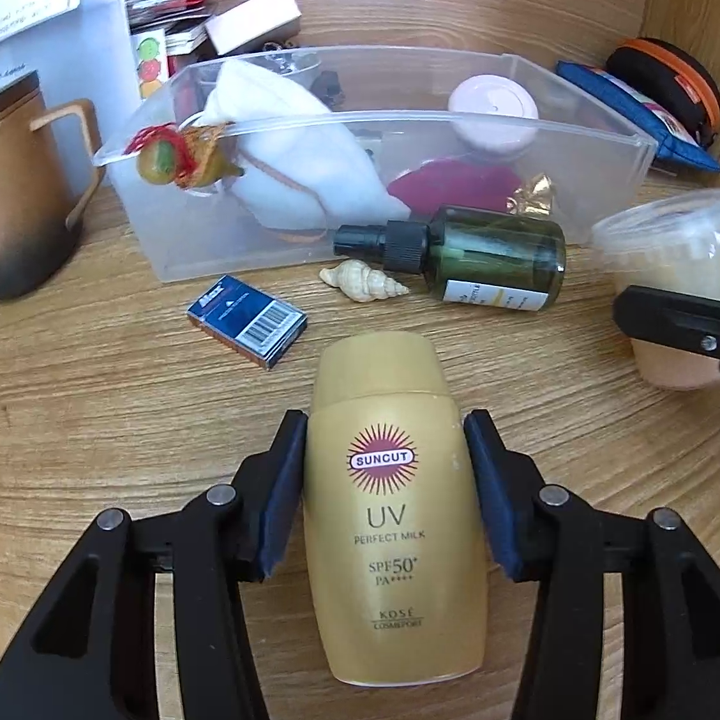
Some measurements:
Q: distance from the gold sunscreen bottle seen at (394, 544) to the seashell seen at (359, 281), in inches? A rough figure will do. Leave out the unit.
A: 4
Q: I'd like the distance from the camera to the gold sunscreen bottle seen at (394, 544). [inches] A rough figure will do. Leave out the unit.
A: 3
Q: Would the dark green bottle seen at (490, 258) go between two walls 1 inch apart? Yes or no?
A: no
